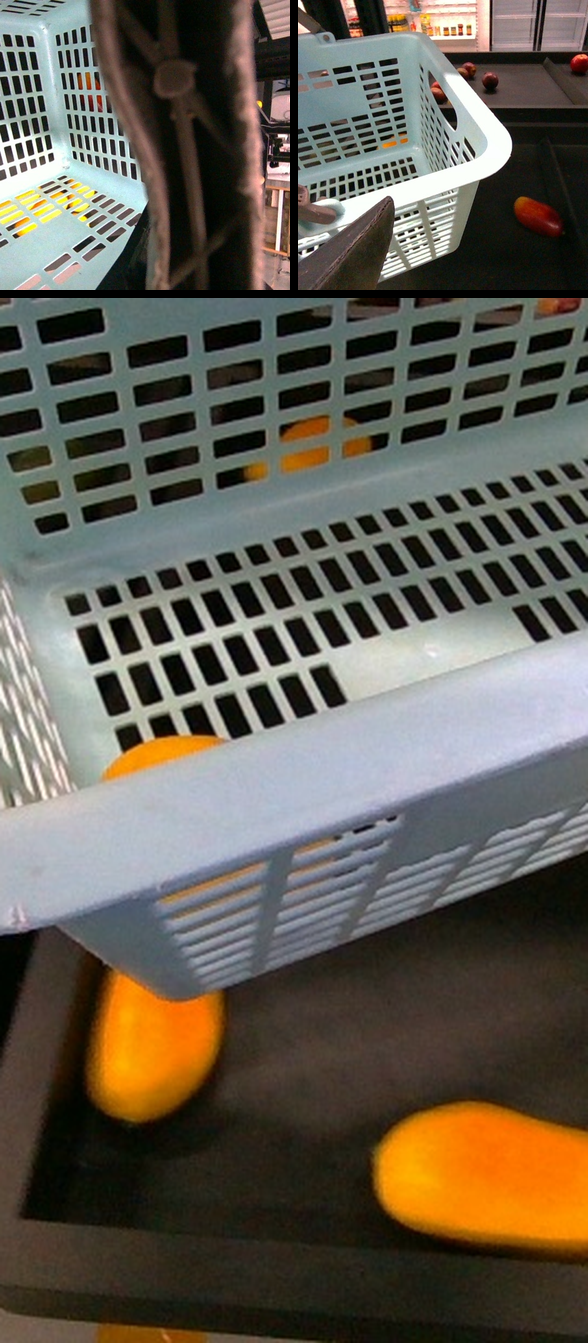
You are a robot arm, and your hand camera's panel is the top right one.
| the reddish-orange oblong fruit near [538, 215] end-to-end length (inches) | 4.4 |
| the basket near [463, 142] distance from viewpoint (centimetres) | 23.8 |
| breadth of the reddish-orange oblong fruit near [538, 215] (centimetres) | 6.8 |
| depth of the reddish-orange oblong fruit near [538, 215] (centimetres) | 54.7 |
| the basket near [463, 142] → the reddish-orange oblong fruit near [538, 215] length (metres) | 0.376 |
